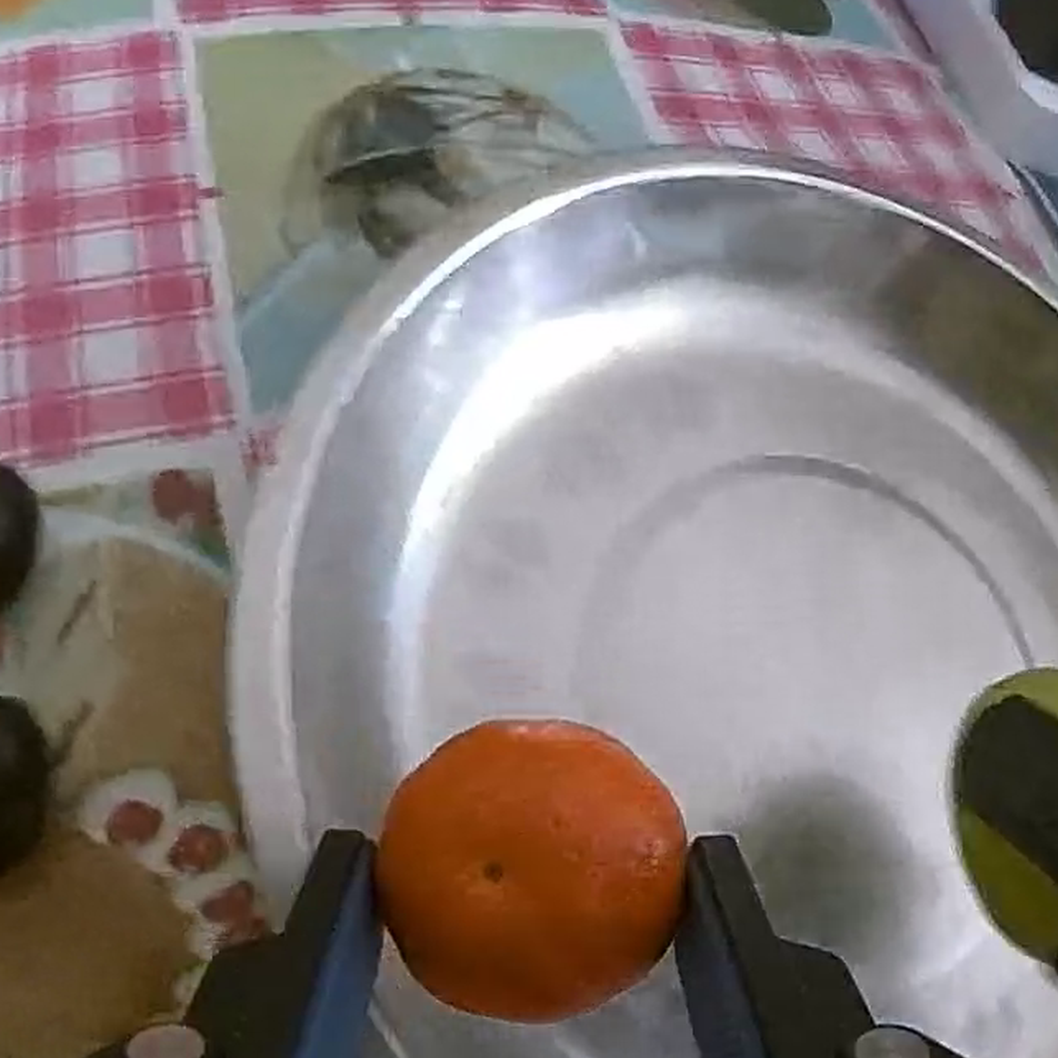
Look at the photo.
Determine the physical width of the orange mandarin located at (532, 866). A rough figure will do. 3 cm, roughly.
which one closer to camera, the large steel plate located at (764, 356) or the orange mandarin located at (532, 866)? The orange mandarin is nearer the lens.
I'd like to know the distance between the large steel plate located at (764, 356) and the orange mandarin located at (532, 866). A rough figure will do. Looks like 15 cm.
